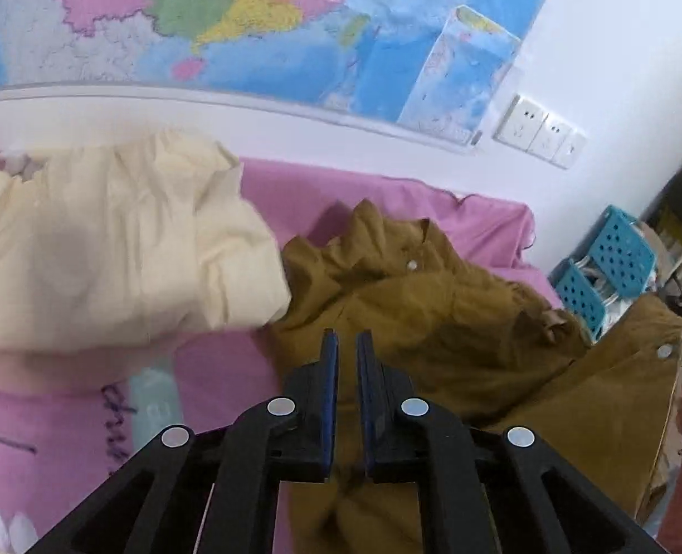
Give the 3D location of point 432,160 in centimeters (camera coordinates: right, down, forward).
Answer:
(13.6, -17.2, 47.6)

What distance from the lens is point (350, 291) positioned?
338 millimetres

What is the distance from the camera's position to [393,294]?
321 mm

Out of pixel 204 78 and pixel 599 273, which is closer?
pixel 204 78

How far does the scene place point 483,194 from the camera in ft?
1.847

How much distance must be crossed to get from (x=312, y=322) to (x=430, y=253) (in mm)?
210

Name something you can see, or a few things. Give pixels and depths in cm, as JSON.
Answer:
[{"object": "jacket", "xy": [436, 296], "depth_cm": 33.1}]

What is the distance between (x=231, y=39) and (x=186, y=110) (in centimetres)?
9.4

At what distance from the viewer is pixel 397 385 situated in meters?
0.087

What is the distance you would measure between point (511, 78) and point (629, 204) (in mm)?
743

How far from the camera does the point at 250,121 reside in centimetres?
35.9

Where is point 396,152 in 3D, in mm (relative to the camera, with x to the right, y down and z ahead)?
(78, -172, 452)

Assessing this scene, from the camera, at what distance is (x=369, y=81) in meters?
0.356

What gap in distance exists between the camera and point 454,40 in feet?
1.090

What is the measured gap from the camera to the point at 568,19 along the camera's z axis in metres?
0.313

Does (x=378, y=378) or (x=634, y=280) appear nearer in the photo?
(x=378, y=378)

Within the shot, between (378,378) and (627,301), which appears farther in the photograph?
(627,301)

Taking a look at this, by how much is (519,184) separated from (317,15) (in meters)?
0.473
